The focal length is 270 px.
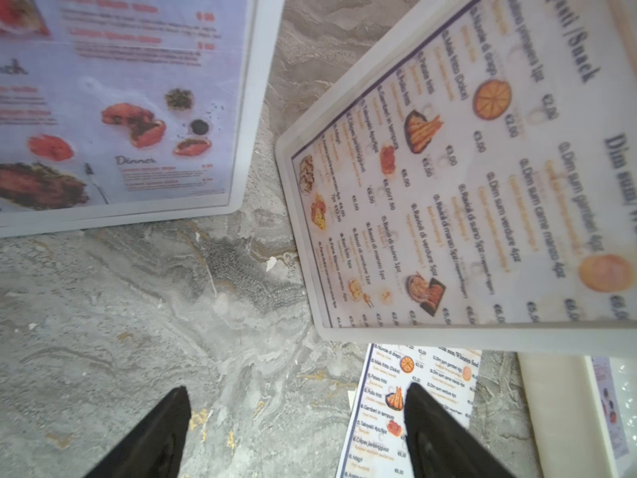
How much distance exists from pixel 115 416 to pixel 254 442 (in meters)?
0.096

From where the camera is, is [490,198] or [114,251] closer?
[490,198]

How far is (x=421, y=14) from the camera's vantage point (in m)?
0.133

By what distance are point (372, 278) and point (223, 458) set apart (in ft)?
0.520

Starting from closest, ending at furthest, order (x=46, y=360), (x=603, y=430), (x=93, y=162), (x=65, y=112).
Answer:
(x=65, y=112)
(x=93, y=162)
(x=46, y=360)
(x=603, y=430)

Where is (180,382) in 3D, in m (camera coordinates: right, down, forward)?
(-0.097, 0.095, 0.178)

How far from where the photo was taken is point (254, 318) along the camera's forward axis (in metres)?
0.208

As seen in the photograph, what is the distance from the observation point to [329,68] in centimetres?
28.6

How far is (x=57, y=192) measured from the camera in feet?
0.445

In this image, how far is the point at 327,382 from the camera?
0.740 feet

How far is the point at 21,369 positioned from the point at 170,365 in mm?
82

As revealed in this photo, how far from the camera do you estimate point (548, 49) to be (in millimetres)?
107

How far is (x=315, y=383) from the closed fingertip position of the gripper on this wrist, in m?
0.140

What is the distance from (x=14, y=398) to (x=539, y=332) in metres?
0.281

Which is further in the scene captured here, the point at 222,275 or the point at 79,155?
the point at 222,275

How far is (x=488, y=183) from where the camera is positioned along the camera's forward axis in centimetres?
12.8

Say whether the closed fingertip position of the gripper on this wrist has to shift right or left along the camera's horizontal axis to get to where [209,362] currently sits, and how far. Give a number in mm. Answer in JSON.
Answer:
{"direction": "left", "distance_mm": 72}

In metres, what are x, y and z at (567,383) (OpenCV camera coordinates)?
(0.241, 0.133, 0.281)

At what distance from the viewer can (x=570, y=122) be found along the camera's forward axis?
0.351ft

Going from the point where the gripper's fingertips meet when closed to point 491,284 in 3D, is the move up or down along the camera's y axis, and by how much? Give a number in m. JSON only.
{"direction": "up", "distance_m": 0.032}

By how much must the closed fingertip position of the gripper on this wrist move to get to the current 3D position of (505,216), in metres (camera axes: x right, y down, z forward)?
(0.090, -0.061, 0.032)

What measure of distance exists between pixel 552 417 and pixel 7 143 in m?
0.478

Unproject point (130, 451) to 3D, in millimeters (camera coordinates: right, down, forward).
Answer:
(-46, 49, 61)

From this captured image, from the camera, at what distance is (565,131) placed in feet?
0.355

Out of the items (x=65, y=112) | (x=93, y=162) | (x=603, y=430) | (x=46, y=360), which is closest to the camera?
(x=65, y=112)

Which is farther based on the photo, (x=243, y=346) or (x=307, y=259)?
(x=307, y=259)

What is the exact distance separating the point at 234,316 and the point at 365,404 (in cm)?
13.7
